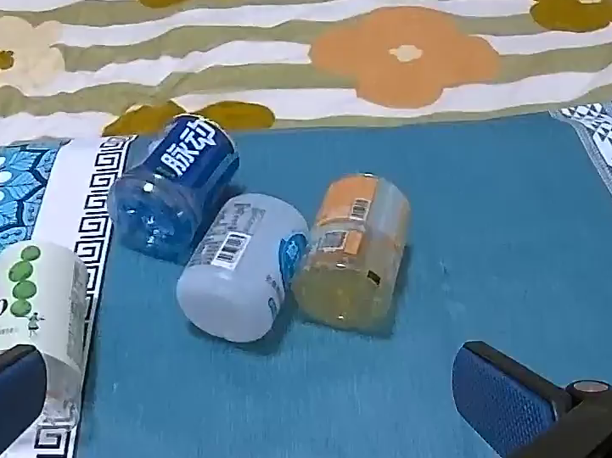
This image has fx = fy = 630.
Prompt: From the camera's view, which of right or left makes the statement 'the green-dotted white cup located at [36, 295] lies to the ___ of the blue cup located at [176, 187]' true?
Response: Left.

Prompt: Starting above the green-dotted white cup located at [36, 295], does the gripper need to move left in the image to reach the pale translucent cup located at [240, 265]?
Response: No.

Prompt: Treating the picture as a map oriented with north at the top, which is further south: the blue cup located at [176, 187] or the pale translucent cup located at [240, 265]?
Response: The pale translucent cup.

